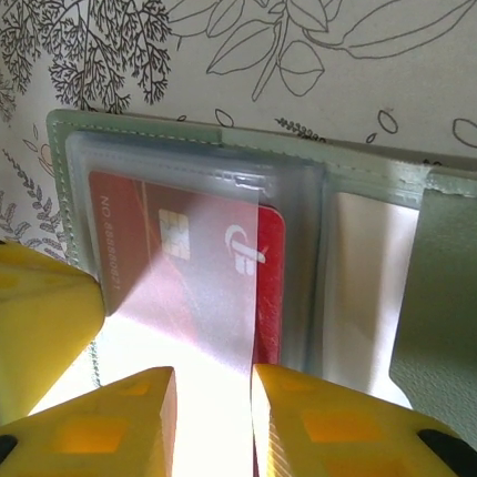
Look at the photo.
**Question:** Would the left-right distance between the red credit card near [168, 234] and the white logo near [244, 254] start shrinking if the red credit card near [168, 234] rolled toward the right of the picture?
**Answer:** yes

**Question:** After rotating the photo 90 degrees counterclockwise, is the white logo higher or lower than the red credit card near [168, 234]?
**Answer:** higher

